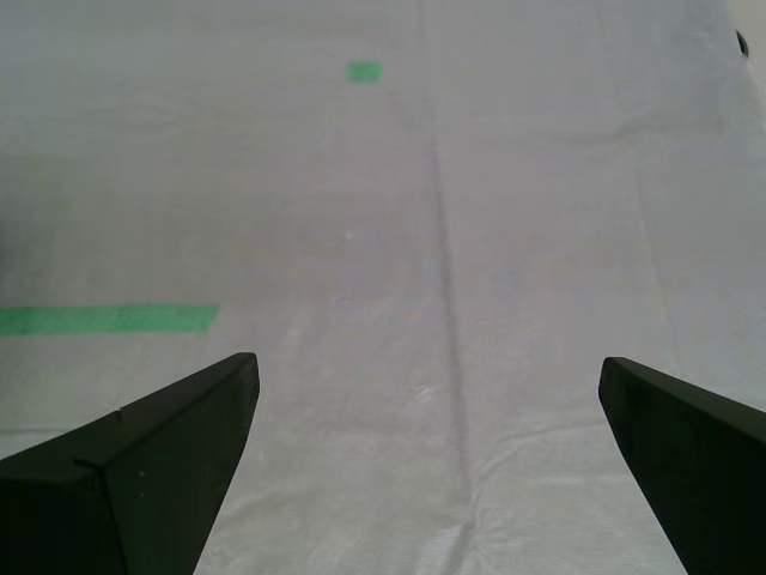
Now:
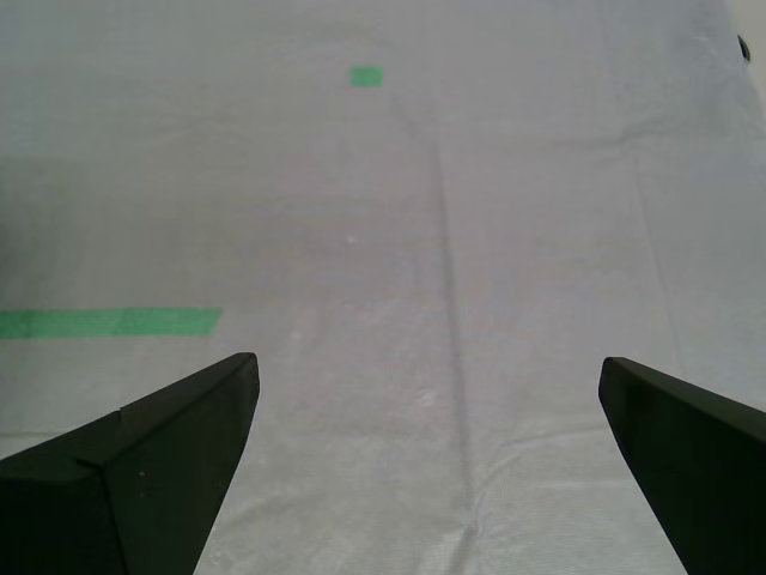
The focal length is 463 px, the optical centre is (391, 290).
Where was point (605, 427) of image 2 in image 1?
[602, 423]
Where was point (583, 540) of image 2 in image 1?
[580, 535]
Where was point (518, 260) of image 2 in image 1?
[516, 256]
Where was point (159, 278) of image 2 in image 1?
[157, 275]
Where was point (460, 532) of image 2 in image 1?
[458, 527]
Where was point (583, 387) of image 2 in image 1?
[581, 383]
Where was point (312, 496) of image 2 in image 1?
[311, 492]
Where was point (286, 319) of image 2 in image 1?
[284, 315]
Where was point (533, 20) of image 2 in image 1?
[530, 16]
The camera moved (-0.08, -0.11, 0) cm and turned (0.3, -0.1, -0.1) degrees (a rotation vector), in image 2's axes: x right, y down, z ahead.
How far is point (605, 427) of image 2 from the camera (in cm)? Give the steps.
In image 1: (602, 423)
Lens distortion: small
Corrected for the turn = (602, 423) rotated by (-0.3, 0.1, 0.1) degrees = (603, 426)
Disparity in x = 603 − 605 = -2 px, too small to triangulate
Depth ≈ 30.7 cm
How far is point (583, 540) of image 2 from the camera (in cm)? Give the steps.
In image 1: (580, 535)
Lens distortion: small
Corrected for the turn = (580, 535) rotated by (-0.3, 0.1, 0.1) degrees = (581, 539)
Disparity in x = 581 − 583 = -2 px, too small to triangulate
Depth ≈ 28.2 cm
